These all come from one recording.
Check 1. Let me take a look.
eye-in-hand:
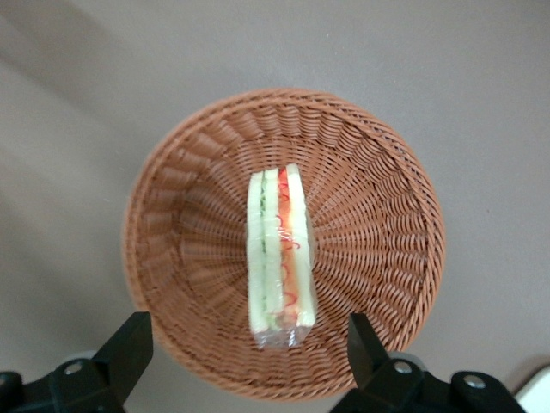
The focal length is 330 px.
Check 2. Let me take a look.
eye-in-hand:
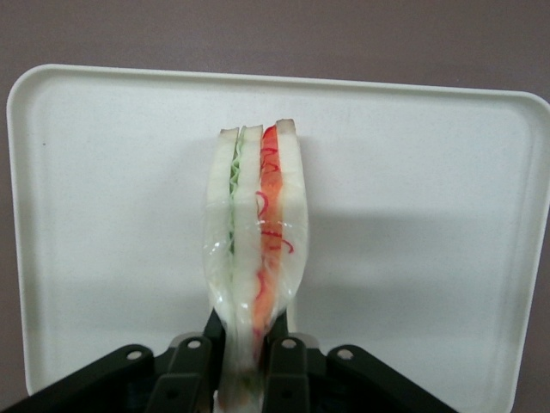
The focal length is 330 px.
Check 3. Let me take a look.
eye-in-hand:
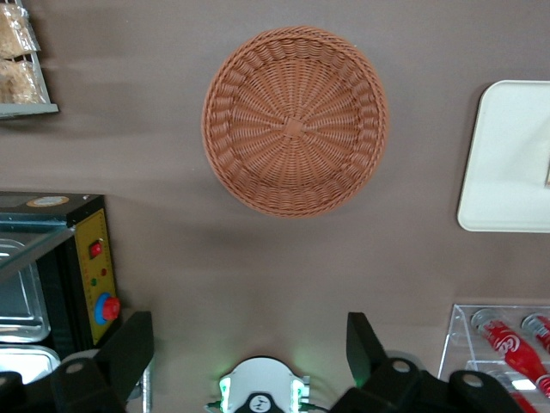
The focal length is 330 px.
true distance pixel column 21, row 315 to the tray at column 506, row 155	88 cm
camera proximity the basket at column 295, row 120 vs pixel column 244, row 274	The basket at column 295, row 120
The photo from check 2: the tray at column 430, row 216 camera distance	25 cm
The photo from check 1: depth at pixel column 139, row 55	34 cm
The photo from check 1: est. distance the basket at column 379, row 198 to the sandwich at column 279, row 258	14 cm
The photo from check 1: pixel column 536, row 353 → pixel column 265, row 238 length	34 cm
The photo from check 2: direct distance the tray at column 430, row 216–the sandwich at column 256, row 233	16 cm
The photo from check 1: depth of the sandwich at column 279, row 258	25 cm
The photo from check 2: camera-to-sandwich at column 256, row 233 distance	14 cm
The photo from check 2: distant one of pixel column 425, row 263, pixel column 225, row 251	Pixel column 425, row 263
